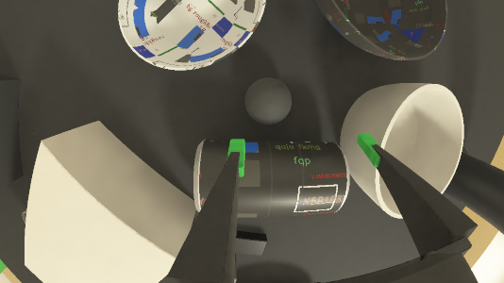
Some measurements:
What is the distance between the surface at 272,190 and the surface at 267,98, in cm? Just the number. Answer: 6.8
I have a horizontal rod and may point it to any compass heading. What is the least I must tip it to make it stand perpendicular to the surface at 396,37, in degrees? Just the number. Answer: 34
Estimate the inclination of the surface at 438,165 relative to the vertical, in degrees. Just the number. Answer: 1
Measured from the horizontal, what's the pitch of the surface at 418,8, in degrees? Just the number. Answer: 65
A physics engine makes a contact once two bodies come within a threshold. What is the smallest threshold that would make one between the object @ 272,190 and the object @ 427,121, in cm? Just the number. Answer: 1.2
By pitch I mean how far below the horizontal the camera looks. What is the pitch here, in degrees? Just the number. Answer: 74
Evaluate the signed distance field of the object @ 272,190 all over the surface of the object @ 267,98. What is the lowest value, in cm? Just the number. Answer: 1.4
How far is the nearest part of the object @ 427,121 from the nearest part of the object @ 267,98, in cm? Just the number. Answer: 6.2
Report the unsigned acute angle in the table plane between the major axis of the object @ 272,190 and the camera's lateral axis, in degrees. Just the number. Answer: 3
